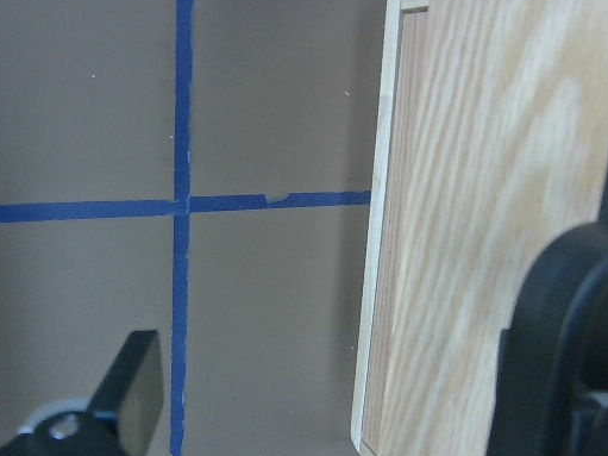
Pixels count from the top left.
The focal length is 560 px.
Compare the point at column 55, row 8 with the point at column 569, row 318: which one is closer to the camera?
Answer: the point at column 569, row 318
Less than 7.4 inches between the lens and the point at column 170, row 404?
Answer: no
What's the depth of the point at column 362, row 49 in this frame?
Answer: 14 inches
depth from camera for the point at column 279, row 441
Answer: 16 inches
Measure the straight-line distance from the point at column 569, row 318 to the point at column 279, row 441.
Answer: 13 inches
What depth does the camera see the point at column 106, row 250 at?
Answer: 13 inches
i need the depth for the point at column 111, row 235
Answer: 13 inches
